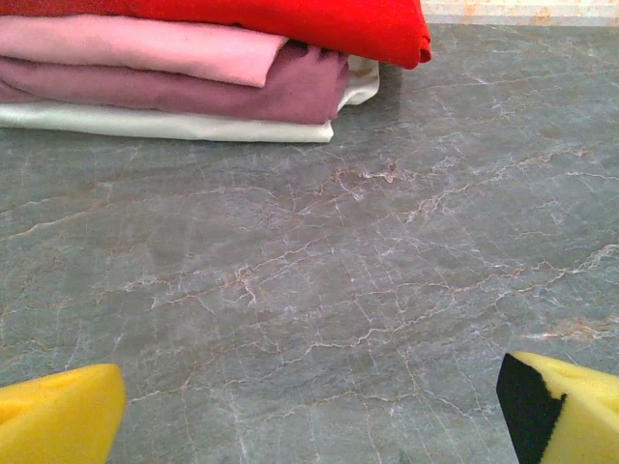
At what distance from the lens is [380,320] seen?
17.6cm

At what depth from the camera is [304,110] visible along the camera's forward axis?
0.230 m

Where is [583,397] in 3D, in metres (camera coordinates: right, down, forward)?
(0.050, 0.029, 0.067)

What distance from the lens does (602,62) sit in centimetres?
31.0

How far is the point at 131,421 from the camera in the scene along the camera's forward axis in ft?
0.486

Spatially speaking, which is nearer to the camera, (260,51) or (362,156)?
(260,51)

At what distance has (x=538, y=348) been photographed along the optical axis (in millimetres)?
165

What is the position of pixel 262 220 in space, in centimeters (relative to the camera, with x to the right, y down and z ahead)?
(-2.4, -0.7, 21.5)

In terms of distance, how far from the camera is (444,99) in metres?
0.284

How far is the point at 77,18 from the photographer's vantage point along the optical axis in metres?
0.227

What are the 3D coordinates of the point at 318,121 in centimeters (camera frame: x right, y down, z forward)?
(0.9, -6.9, 23.5)

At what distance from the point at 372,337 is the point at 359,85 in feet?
0.560

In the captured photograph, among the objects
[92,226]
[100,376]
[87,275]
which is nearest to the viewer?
[100,376]

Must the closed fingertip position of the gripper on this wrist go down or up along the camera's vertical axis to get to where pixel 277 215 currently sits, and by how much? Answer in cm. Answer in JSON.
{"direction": "up", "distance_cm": 4.5}

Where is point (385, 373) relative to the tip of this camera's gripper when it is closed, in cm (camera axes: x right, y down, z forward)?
(3.3, 2.5, 6.7)

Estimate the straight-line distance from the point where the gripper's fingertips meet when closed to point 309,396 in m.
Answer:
0.071

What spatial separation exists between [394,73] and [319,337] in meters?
0.232

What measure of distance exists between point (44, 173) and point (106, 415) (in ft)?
0.710

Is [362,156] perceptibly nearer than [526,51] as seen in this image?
Yes

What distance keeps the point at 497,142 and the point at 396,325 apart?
15.4 cm

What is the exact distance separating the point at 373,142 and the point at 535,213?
4.16 inches

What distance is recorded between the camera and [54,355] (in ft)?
0.558

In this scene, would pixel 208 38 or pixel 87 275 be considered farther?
pixel 208 38

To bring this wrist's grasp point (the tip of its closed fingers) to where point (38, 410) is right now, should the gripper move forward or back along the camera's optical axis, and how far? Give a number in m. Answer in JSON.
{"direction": "back", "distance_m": 0.024}

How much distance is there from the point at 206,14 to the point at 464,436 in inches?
9.73

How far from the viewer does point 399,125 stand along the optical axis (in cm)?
26.5

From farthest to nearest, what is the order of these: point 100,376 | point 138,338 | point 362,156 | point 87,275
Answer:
point 362,156 > point 87,275 > point 138,338 > point 100,376
